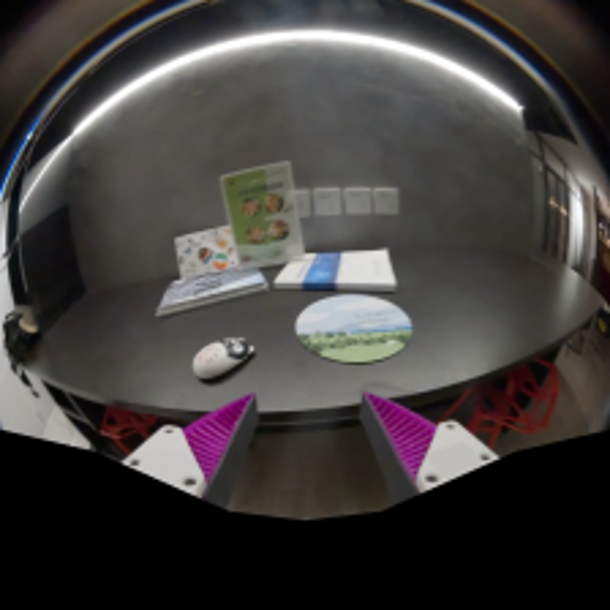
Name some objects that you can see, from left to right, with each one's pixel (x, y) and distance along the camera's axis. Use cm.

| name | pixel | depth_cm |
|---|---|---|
| white computer mouse | [219, 358] | 33.4 |
| white wall socket | [303, 197] | 71.6 |
| white wall socket | [328, 200] | 72.3 |
| oval landscape mouse pad | [349, 328] | 42.6 |
| white and blue book | [352, 270] | 61.8 |
| white wall socket | [358, 200] | 72.6 |
| white wall socket | [388, 200] | 72.5 |

